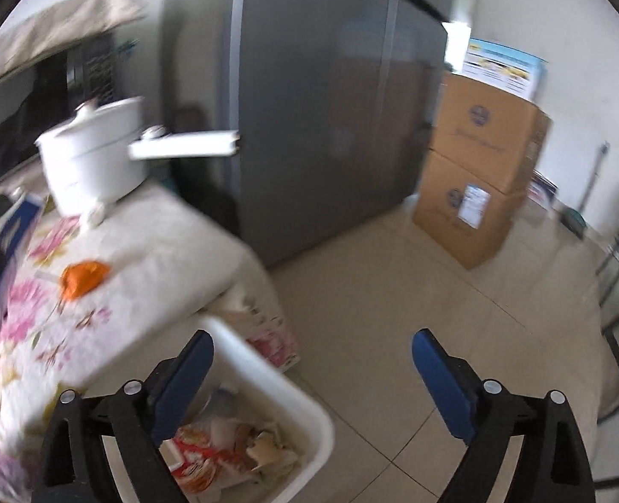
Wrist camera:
The white rectangular plastic waste bin at [310, 428] is how far from the camera? I need it in centimeters. -> 22.9
If I'm looking through this camera, how far away is the tall grey refrigerator at [323, 112]? I need it in centimeters. -> 50.8
Check whether the distance from the camera to point [348, 473] is below 20 centimetres. True or false? -> false
